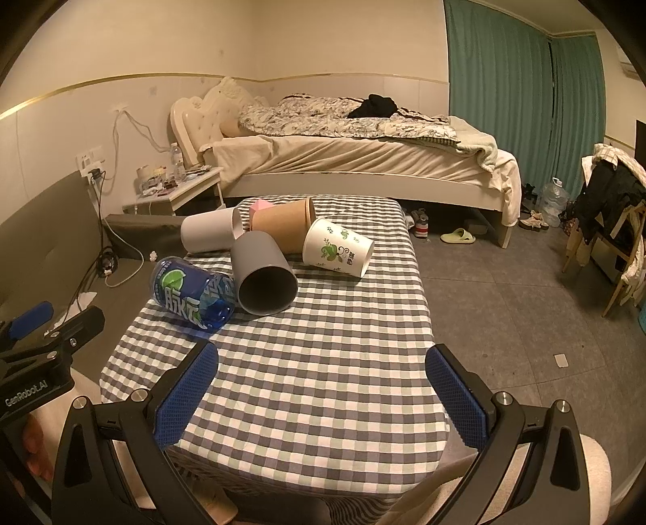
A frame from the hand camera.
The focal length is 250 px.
(1) What's the spatial distance between the brown paper cup at (283, 226) and the spot at (167, 347) (m)?
Solution: 0.227 m
(2) Who's farther from the camera here, the spot at (508, 162) or the spot at (242, 339)?
Solution: the spot at (508, 162)
(3) Find a white cup and give the pixel.
Solution: (206, 234)
(4) Point to a cut blue bottle, then give the depth in m.
Solution: (192, 295), 0.239 m
(5) Give a pixel on the bed, and its distance along the optical axis in m.
Solution: (363, 157), 1.218 m
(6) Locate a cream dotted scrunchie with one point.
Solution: no cream dotted scrunchie in this image
(7) When you look at this picture and think about how far things are from the camera, which would you say is nearer, the spot at (477, 158) or the spot at (244, 363)?
Solution: the spot at (244, 363)
